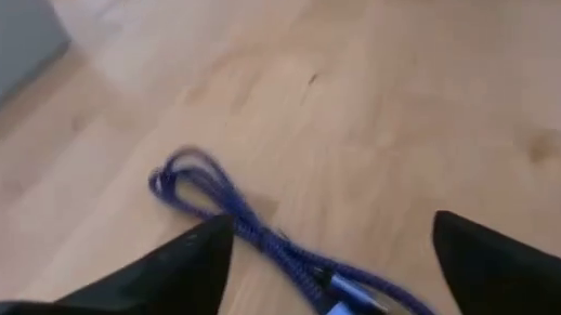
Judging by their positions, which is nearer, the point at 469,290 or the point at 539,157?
the point at 469,290

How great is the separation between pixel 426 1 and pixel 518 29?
0.227 feet

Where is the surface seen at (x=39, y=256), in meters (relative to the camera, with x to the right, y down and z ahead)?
(-0.119, 0.049, 0.177)

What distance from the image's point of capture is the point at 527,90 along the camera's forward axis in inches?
7.64

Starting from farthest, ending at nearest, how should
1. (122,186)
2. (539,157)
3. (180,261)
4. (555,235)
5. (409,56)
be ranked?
(409,56) → (122,186) → (539,157) → (555,235) → (180,261)

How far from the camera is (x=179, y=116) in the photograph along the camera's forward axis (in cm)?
22.5

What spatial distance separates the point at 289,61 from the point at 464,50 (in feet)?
0.377

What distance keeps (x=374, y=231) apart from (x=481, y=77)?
0.125 meters

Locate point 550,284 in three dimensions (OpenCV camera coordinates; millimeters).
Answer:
(48, 23, 59)

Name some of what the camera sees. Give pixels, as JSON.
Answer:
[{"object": "blue-purple cable", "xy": [276, 248]}]

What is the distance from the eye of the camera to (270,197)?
0.176m

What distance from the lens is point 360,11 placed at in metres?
0.270

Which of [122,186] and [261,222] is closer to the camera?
[261,222]

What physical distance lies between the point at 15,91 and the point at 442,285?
1.005 ft

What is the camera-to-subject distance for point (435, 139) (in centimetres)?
18.3

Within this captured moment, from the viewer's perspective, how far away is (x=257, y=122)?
0.211 metres

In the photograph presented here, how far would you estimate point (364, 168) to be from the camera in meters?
0.178

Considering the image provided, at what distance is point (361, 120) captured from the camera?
0.655 feet
